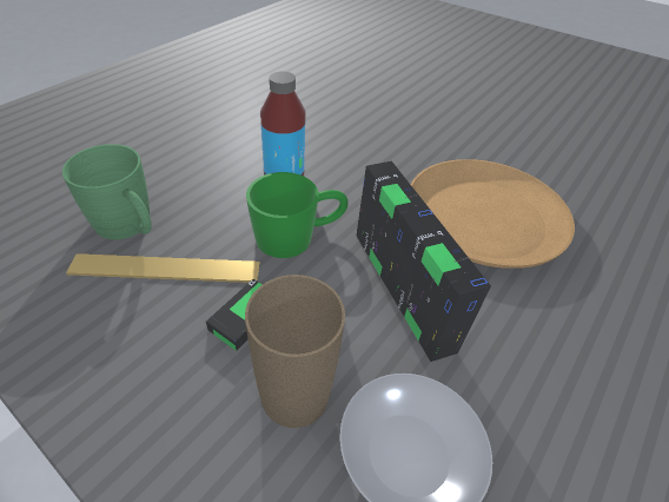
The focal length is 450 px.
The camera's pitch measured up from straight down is 44°.
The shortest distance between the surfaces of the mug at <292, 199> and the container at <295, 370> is 12.4 cm.
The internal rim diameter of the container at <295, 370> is 6.4 cm.
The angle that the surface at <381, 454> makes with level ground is 0°.
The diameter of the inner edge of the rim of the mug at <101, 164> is 7.5 cm.
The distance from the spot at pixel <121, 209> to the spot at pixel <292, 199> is 18.9 cm.
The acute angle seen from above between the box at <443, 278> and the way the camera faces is 25°.
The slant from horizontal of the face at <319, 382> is 88°.
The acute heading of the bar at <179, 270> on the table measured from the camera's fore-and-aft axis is 86°.
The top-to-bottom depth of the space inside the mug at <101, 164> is 7.7 cm.
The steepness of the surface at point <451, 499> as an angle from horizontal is 37°.
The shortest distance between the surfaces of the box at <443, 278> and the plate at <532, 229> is 3.8 cm.
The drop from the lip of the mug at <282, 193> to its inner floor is 6.1 cm.
